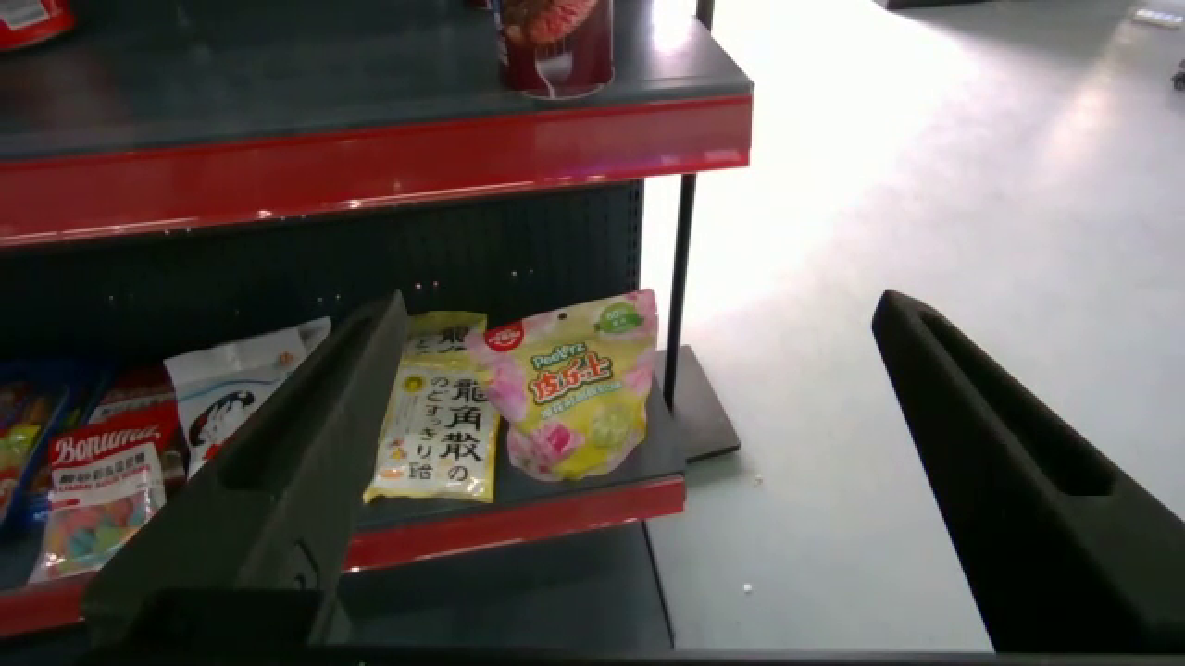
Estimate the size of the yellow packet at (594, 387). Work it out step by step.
True span: about 15.0 cm
Edges: (500, 411), (651, 374)
Span in the image = sqrt((651 - 500)^2 + (411 - 374)^2) = 155 px
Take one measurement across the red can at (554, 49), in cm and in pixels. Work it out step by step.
True span: about 5.9 cm
Edges: (500, 49), (611, 49)
Span in the image = 611 - 500 = 111 px
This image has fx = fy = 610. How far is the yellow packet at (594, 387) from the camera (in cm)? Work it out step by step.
Distance = focal length * true span / span in the image = 610 * 15.0 / 155 = 59.0 cm
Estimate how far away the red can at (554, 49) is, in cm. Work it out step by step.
Distance = focal length * true span / span in the image = 610 * 5.9 / 111 = 32.4 cm
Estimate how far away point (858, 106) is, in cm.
233.6
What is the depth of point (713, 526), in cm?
120.8
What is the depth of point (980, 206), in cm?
192.5
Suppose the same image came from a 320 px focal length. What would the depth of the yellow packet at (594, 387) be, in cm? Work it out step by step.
Distance = focal length * true span / span in the image = 320 * 15.0 / 155 = 31.0 cm
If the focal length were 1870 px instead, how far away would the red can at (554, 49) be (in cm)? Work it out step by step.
Distance = focal length * true span / span in the image = 1870 * 5.9 / 111 = 99.4 cm
